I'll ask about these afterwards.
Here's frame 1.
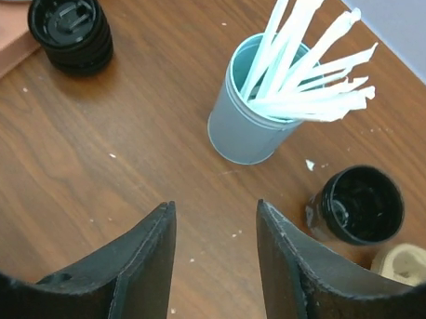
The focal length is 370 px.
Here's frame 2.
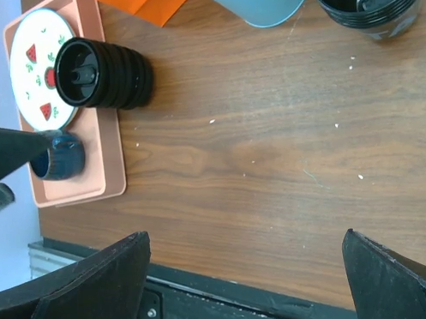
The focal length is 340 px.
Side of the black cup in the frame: left.
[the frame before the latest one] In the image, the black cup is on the right.
